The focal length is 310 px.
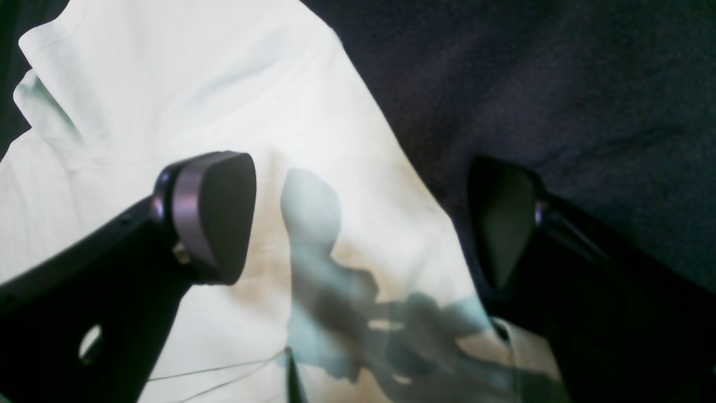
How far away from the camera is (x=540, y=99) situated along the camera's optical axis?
104mm

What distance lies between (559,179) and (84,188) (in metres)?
0.211

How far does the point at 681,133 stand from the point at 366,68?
10.6 cm

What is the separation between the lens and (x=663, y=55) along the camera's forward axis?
0.302ft

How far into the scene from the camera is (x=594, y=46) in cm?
9.8

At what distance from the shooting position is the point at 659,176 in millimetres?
95

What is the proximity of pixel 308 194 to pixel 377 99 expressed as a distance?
48 millimetres

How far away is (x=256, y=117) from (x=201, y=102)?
2.7 centimetres

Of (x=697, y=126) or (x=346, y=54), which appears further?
(x=346, y=54)

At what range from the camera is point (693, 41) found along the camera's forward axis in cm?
8.9

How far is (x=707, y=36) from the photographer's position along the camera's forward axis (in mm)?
88

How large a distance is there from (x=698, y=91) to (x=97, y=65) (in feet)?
0.821

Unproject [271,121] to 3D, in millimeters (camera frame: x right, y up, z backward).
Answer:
(-33, 31, -116)

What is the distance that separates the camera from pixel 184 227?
66 mm

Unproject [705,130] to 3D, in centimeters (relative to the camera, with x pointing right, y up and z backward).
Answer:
(10.4, 2.2, -9.0)

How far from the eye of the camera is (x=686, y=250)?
0.307ft

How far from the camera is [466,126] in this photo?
0.375 feet

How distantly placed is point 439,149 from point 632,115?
61mm

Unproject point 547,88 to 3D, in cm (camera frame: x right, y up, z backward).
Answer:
(6.4, 3.9, -10.3)
